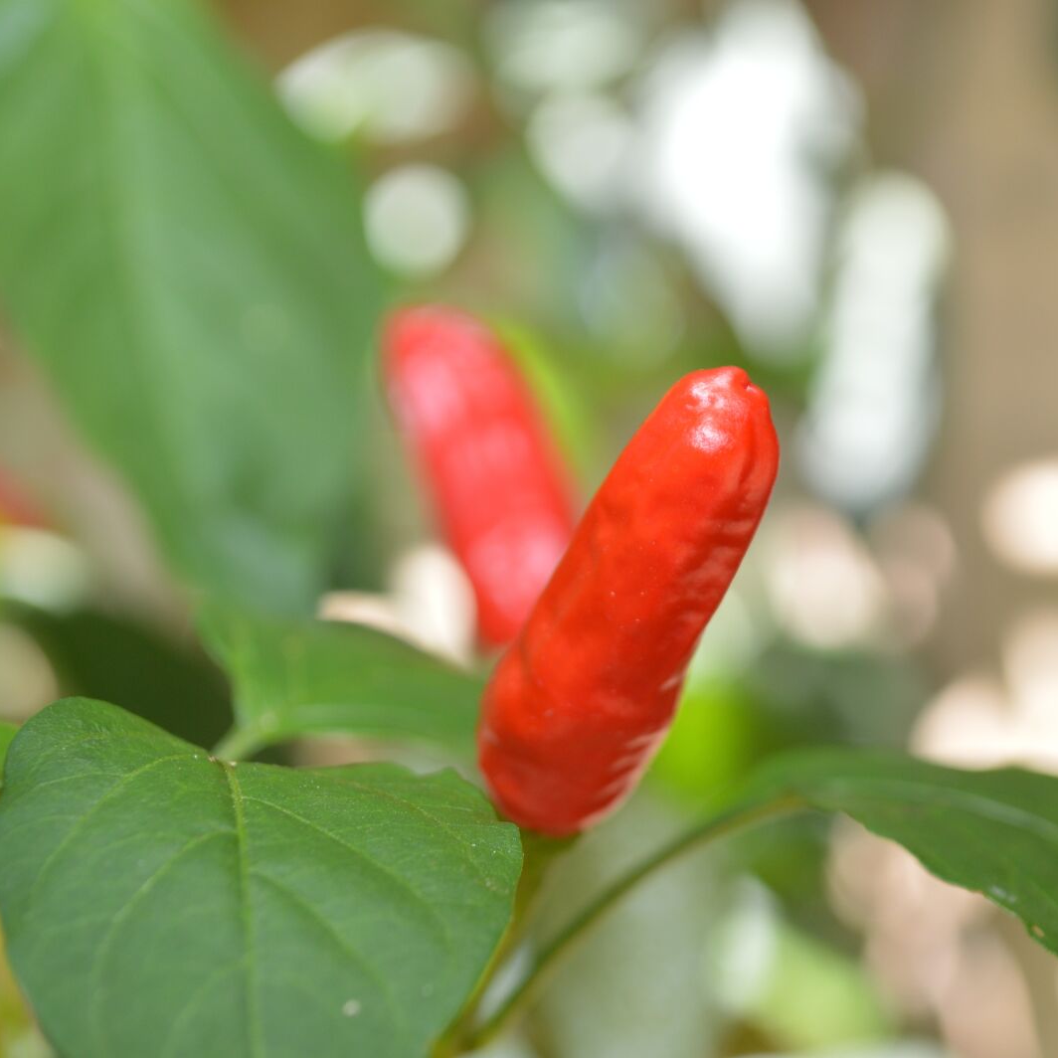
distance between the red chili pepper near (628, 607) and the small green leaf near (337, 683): 3 cm
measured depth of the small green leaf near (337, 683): 16 cm
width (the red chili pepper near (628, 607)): 1 cm
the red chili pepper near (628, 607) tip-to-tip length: 3 cm
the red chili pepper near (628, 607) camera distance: 14 cm
